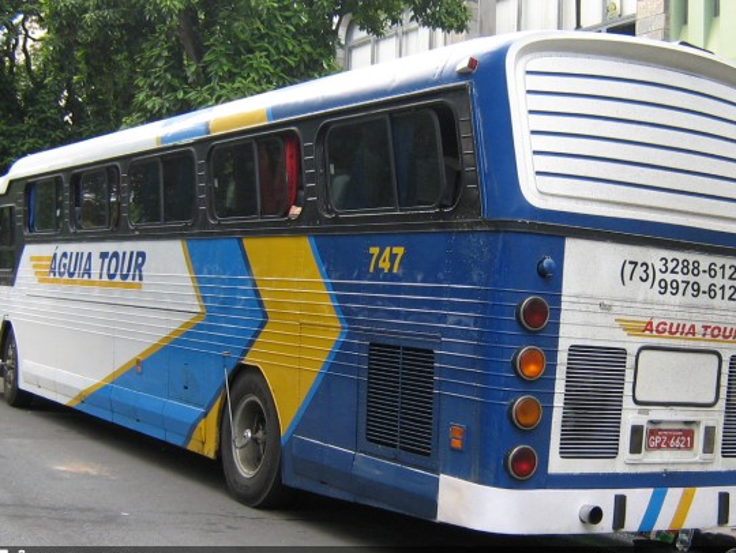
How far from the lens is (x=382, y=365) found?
7.27 m

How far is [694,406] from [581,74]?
2169mm

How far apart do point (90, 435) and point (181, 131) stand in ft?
14.4

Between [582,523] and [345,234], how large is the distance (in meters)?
2.55

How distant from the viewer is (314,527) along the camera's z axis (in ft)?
27.9

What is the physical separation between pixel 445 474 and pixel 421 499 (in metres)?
0.27

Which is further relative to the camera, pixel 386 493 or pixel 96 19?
pixel 96 19

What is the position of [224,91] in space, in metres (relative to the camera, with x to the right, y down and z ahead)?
(-2.07, -2.66, 16.17)

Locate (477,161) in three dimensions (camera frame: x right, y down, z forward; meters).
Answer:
(0.64, -0.67, 6.47)

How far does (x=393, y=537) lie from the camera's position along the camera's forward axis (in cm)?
844

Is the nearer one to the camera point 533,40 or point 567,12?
point 533,40

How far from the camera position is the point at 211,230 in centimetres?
963

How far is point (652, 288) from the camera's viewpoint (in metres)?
6.74

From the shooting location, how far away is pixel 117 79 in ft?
68.3

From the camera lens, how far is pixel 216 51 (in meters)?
16.4

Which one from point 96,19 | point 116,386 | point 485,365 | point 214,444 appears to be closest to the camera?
point 485,365

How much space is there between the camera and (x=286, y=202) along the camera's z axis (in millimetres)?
8492

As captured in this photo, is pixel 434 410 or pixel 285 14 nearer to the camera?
pixel 434 410

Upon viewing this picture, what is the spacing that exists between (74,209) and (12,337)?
3269 mm

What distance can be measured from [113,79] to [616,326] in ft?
53.2

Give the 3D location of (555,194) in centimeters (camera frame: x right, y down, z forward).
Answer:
(108, -48, 645)

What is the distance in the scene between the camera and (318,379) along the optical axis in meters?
7.97

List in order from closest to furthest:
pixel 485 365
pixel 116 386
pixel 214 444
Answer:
pixel 485 365 < pixel 214 444 < pixel 116 386
